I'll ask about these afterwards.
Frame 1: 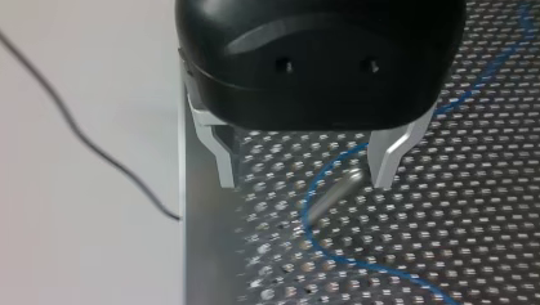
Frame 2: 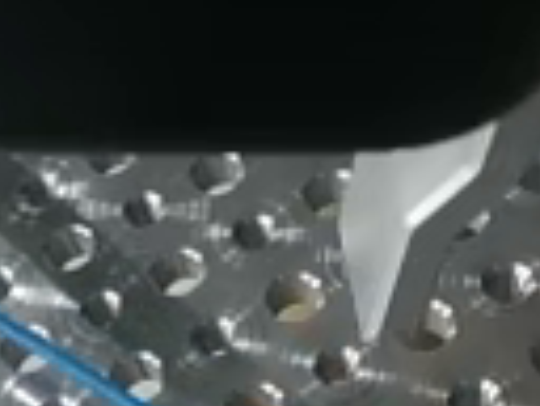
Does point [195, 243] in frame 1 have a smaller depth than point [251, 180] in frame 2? no
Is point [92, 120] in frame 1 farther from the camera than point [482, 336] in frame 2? yes
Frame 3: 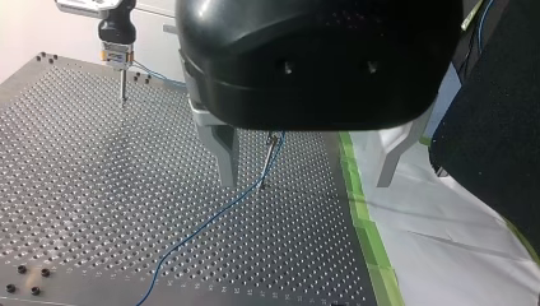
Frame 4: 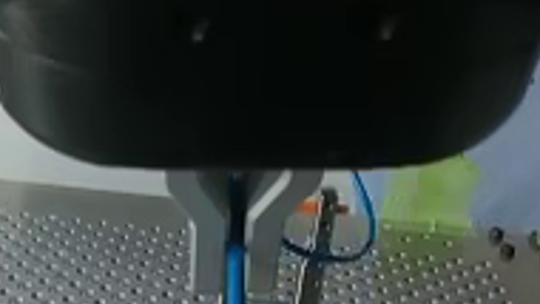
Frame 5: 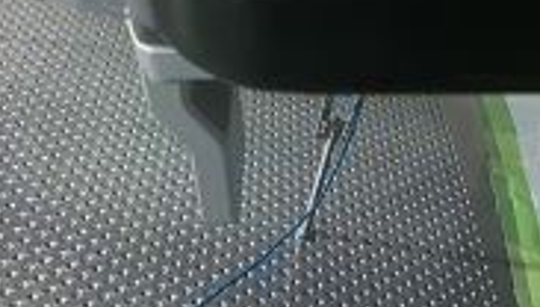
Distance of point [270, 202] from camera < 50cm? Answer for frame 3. no
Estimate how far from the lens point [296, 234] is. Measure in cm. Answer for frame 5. about 79.7cm
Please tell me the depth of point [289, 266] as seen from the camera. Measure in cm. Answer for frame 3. about 65.5cm
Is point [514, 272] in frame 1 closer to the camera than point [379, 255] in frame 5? yes
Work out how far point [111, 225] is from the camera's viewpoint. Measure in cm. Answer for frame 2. about 21.8cm
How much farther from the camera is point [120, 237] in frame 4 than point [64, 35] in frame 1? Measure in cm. 19.4cm
